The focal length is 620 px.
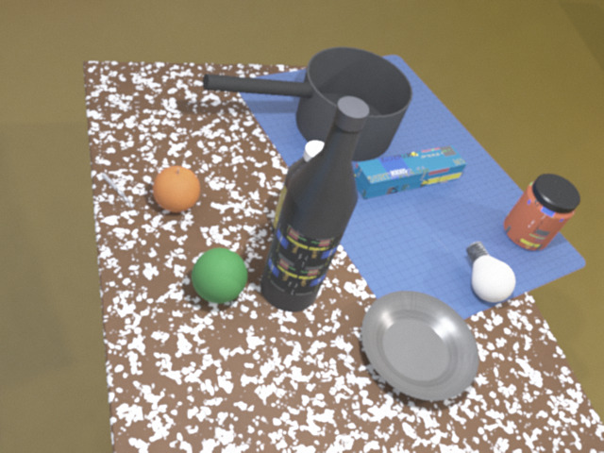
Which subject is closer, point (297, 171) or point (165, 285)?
point (297, 171)

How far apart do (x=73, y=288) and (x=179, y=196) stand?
0.837 metres

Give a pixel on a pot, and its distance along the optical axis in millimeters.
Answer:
(334, 84), 1054 millimeters

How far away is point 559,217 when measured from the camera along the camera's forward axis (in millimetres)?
870

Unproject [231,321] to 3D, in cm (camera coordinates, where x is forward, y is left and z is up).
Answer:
(74.6, 8.5, -11.5)

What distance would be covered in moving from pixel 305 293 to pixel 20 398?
878 millimetres

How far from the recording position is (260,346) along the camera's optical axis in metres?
0.732

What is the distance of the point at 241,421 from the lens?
67.0 centimetres

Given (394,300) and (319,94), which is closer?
(394,300)

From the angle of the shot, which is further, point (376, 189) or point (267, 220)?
point (376, 189)

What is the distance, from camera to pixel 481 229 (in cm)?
93.9

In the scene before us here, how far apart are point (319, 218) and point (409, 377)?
0.247 m

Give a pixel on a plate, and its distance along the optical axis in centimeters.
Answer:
(420,345), 77.7 centimeters

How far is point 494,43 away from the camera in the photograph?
2.698 metres

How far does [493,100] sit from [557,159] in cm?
34.9

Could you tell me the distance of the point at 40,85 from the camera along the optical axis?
192.6 cm

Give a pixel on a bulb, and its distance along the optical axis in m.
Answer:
[490, 275], 0.816 m

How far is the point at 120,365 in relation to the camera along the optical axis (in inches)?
26.79

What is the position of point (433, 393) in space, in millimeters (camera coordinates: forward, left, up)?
(724, -154, -195)

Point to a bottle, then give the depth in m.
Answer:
(314, 214), 0.631 m

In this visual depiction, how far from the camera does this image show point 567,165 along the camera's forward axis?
2253mm
